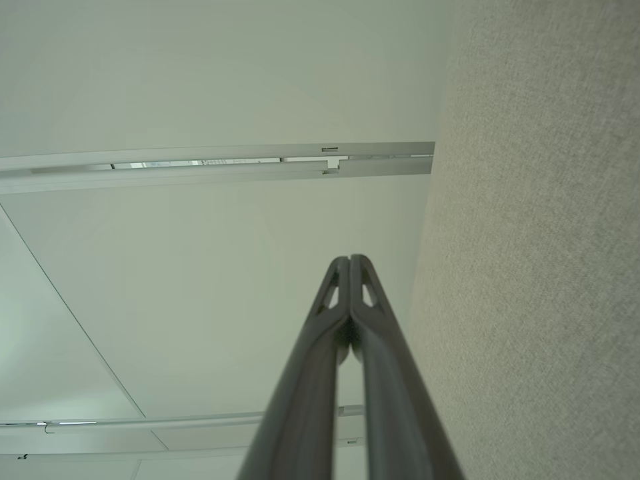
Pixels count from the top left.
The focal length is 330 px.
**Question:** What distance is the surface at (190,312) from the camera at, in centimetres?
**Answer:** 89.0 cm.

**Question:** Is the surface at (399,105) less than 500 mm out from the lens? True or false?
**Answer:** False.

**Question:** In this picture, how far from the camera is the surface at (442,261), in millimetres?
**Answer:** 345 mm.

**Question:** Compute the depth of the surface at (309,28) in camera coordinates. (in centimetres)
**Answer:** 57.0 cm.

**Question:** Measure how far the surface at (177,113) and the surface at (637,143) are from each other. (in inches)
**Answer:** 26.9 in.

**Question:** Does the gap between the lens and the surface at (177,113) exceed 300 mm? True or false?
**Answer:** True.

